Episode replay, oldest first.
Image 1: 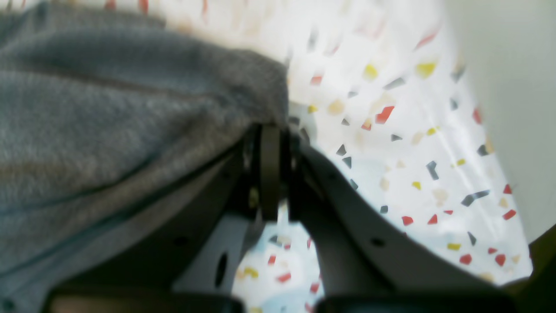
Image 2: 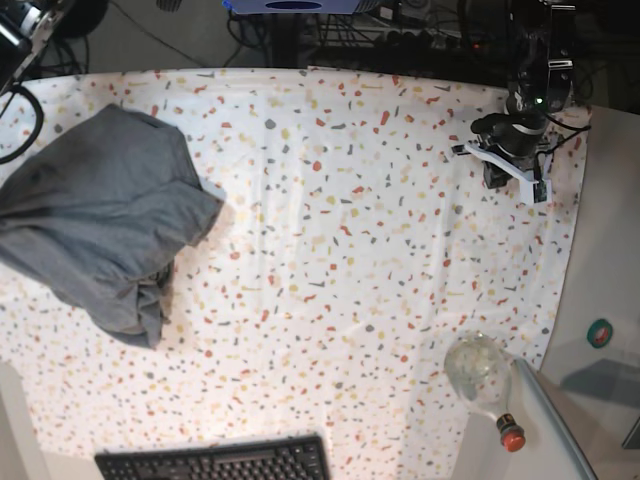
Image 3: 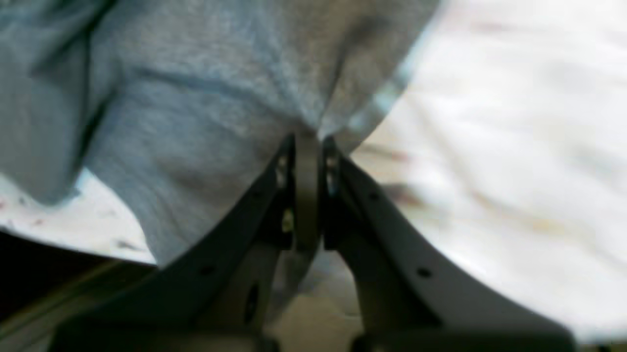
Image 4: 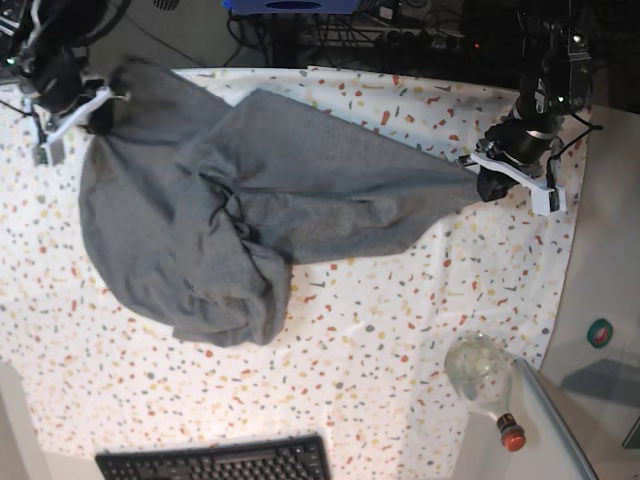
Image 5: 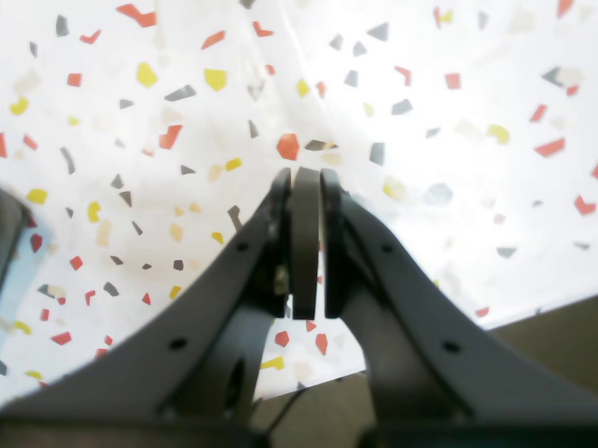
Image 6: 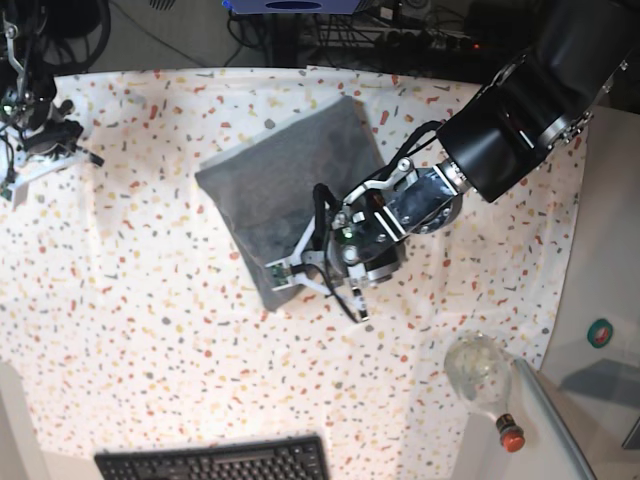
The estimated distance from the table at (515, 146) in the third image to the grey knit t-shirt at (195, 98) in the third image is 6 in.
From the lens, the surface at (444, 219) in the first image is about 7 in away.
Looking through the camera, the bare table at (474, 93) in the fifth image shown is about 6 in away.
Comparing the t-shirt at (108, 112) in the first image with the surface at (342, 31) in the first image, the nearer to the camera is the t-shirt at (108, 112) in the first image.
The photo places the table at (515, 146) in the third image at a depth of 4 in.
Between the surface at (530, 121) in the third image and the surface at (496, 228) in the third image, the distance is 2 in.
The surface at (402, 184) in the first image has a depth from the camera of 7 in.
